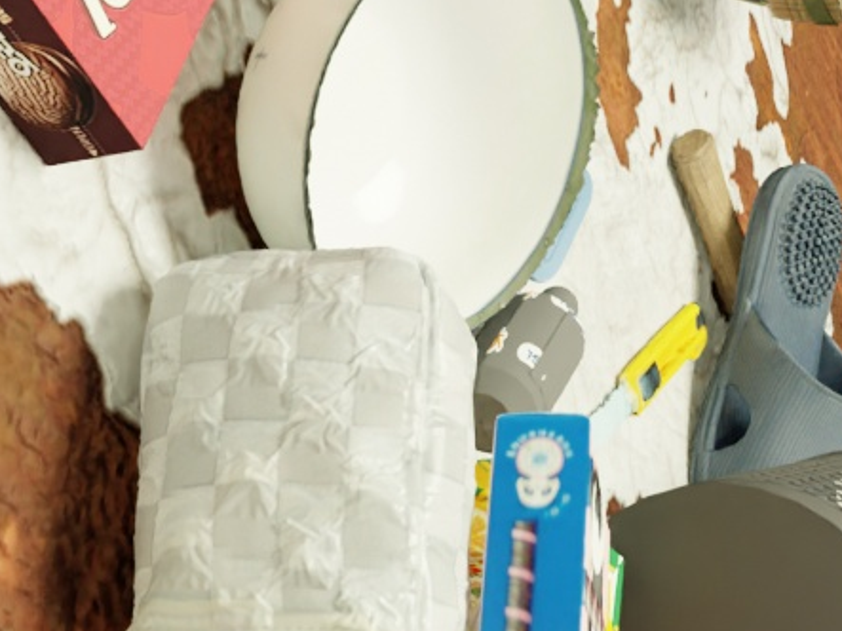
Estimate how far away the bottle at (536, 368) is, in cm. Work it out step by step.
Edges: (570, 290), (479, 450)
Physical size ≈ 8.2 cm
Size in the image = sqrt((570 - 479)^2 + (450 - 290)^2) = 184 px
Focal length ≈ 1740 px
Depth = focal length * physical size / size in the image = 1740 * 8.2 / 184 = 77.5 cm
